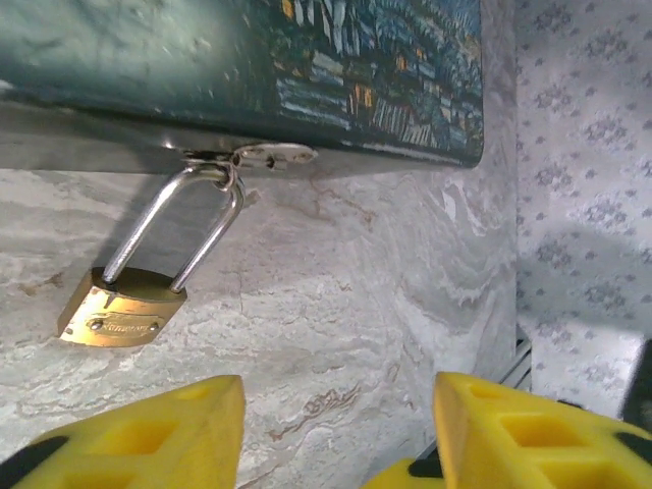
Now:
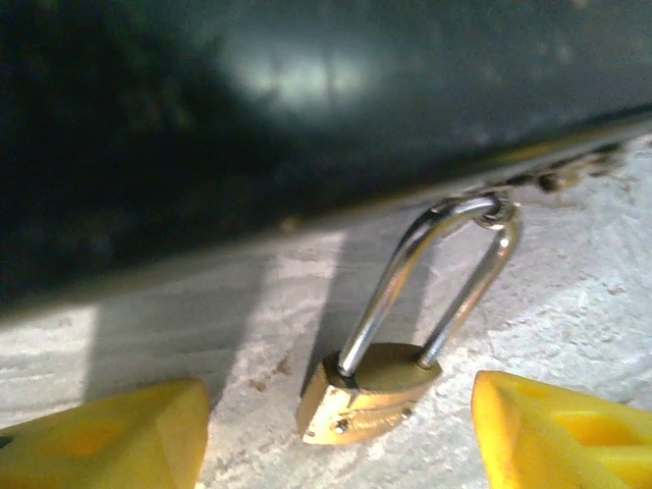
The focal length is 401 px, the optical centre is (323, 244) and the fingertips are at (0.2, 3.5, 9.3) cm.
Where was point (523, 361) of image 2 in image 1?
[264, 321]
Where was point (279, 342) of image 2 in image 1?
[57, 259]
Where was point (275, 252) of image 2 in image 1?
[70, 186]
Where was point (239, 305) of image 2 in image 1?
[26, 220]
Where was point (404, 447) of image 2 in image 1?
[152, 366]
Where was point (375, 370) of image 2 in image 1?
[134, 286]
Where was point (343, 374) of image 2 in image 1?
[106, 280]
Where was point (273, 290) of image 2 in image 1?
[62, 216]
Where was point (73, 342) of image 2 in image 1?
out of view
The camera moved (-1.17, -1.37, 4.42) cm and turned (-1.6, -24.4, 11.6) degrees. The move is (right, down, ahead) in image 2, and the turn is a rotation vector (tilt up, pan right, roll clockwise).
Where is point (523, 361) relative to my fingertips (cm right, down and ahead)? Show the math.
Match in image 1: (264, 321)
Lens distortion: small
Corrected for the turn = (264, 321) rotated by (1.6, 24.4, -11.6) degrees = (453, 305)
Disparity in x = 453 - 523 = -70 px
Pixels from centre = 453 - 323 = 130 px
Depth = (focal length * move right - pixels from centre * move ahead) / disparity = (401 * (-1.17) - 130 * 4.42) / (-70) = (-469.17 - 574.6) / (-70) = -1043.77 / (-70) = 14.9 cm
Right of the camera = (x - centre x) * depth / focal length = (523 - 323) * 14.9 / 401 = 7.4 cm
Down from the camera = (y - centre y) * depth / focal length = (361 - 244) * 14.9 / 401 = 4.3 cm
From the fingertips = (right, down, depth) - fingertips = (7.4, 4.3, 14.9) - (0.2, 3.5, 9.3) = (7.2, 0.8, 5.6) cm
Would the fingertips close on that exact spot? no
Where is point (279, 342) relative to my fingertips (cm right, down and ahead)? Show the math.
Match in image 1: (57, 259)
Lens distortion: small
Corrected for the turn = (57, 259) rotated by (1.6, 24.4, -11.6) degrees = (263, 275)
Disparity in y = 275 - 342 = -67 px
Pixels from centre = 275 - 244 = 31 px
Depth = (focal length * move down - pixels from centre * move ahead) / disparity = (401 * (-1.37) - 31 * 4.42) / (-67) = (-549.37 - 137.02) / (-67) = -686.39 / (-67) = 10.2 cm
Right of the camera = (x - centre x) * depth / focal length = (279 - 323) * 10.2 / 401 = -1.1 cm
Down from the camera = (y - centre y) * depth / focal length = (342 - 244) * 10.2 / 401 = 2.5 cm
From the fingertips = (right, down, depth) - fingertips = (-1.1, 2.5, 10.2) - (0.2, 3.5, 9.3) = (-1.3, -1.0, 0.9) cm
Would the fingertips close on that exact spot? maybe
